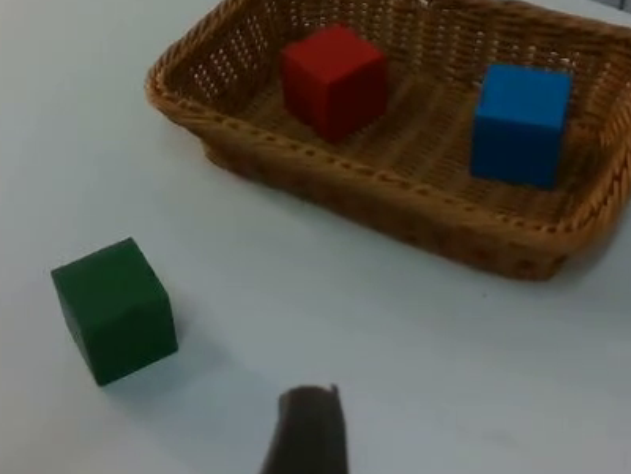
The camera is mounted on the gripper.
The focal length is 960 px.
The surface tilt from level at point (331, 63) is 1 degree.
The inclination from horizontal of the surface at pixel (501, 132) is 89 degrees.
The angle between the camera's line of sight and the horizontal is 47 degrees.
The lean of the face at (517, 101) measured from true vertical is 88 degrees.
